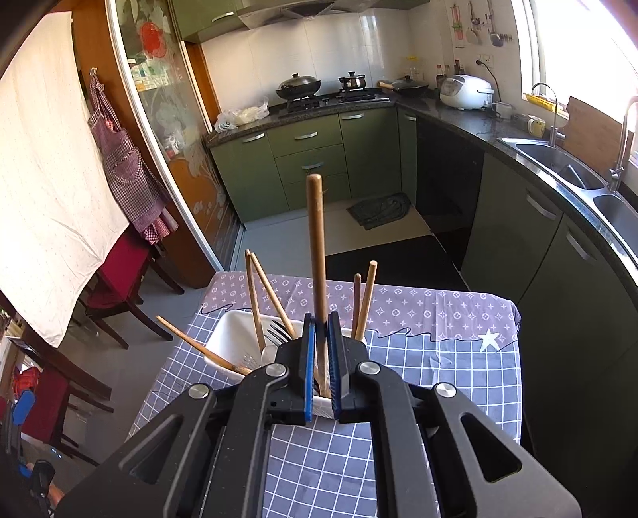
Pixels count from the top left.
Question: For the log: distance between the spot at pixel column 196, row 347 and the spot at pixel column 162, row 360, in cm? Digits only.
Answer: 139.4

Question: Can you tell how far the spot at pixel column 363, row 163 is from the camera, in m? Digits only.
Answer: 1.603

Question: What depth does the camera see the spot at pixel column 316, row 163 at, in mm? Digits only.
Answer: 1576

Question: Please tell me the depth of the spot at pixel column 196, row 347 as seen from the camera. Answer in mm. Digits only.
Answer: 192

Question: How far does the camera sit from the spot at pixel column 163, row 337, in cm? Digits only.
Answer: 125.5

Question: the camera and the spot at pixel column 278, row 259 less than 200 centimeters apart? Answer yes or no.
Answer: yes

